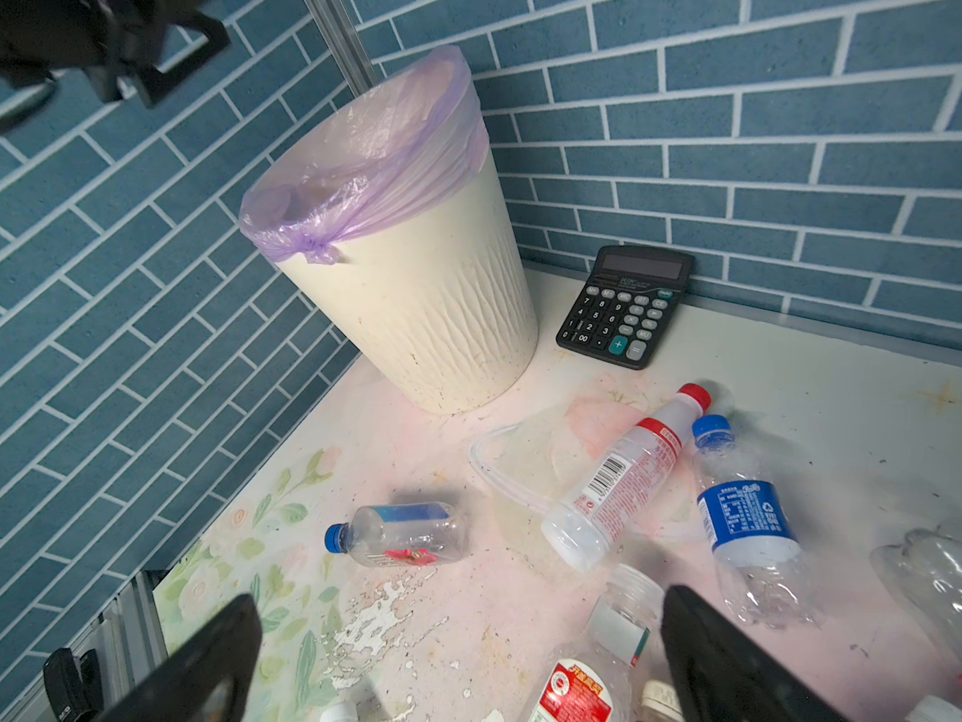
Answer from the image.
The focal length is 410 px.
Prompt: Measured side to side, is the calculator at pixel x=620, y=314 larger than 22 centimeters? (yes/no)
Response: no

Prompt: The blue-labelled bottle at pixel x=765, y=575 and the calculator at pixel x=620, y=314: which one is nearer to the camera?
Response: blue-labelled bottle

